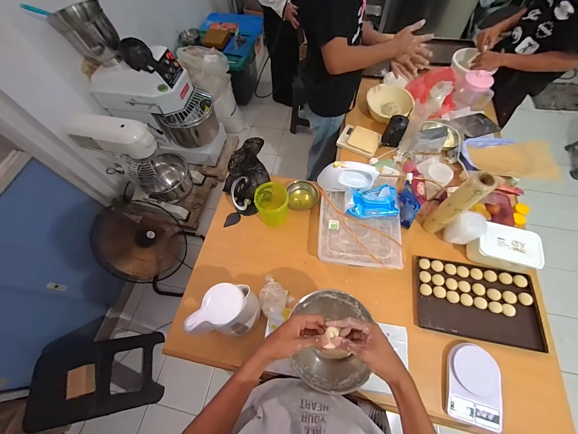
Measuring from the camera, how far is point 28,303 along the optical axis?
1037mm

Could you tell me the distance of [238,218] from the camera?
972mm

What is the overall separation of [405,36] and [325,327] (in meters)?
1.037

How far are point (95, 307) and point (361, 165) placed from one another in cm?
156.8

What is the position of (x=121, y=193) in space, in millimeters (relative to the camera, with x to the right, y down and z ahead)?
(-1136, -161, 1654)

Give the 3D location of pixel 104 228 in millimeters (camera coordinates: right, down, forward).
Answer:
(-906, 56, 1196)

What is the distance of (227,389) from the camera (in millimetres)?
433

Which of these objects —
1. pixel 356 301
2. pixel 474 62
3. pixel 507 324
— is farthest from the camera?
pixel 474 62

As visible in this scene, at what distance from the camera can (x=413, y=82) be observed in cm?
121.2

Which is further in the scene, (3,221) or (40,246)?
(40,246)

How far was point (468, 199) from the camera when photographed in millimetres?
703

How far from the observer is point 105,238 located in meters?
1.205

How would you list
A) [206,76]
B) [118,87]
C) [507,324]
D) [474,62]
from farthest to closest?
[206,76] → [118,87] → [474,62] → [507,324]

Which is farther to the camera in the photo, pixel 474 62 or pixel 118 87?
pixel 118 87

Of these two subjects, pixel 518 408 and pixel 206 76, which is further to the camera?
pixel 206 76

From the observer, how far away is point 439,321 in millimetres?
786

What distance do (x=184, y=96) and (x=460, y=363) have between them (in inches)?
69.86

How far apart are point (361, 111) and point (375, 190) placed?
529mm

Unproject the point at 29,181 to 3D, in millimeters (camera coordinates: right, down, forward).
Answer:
(-952, -129, 893)

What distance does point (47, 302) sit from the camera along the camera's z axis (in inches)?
43.65

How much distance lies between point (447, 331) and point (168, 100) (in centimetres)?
170.1

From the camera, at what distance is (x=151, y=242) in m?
1.475

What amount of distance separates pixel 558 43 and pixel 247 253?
1.534 metres
